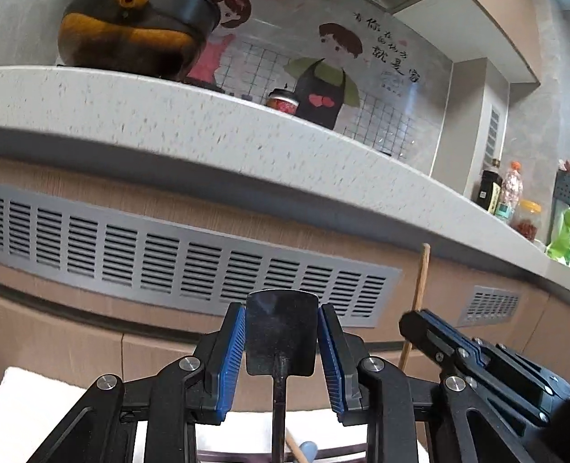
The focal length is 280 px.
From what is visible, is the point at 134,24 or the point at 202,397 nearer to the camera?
the point at 202,397

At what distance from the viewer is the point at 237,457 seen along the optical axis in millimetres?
143

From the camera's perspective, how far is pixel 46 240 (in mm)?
180

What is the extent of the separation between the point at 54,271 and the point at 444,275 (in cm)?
45.6

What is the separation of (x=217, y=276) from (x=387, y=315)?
21.3cm

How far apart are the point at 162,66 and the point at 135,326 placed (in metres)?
0.381

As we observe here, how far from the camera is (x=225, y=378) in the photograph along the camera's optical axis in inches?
2.84

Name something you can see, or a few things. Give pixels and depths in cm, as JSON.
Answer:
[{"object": "black spatula-shaped utensil", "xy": [282, 328], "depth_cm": 11.1}]

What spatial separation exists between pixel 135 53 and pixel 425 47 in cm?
103.1

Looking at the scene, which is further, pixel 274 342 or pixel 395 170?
pixel 395 170

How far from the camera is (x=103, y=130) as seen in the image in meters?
0.157

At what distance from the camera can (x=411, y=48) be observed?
2.622ft

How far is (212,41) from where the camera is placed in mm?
631

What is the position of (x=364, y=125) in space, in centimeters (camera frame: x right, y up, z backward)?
(25.9, 34.4, -83.5)

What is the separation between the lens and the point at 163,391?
6.2cm

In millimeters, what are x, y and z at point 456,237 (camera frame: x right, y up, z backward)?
(205, -6, -288)

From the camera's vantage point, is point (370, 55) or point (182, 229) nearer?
point (182, 229)

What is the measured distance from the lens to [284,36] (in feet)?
2.240
